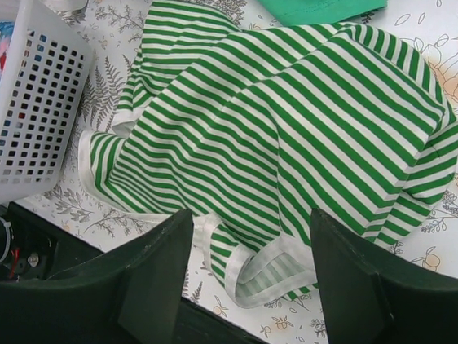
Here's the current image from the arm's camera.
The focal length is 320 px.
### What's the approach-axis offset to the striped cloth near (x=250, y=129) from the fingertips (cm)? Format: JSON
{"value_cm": 9.2}

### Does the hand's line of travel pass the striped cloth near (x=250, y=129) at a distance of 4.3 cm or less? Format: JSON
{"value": true}

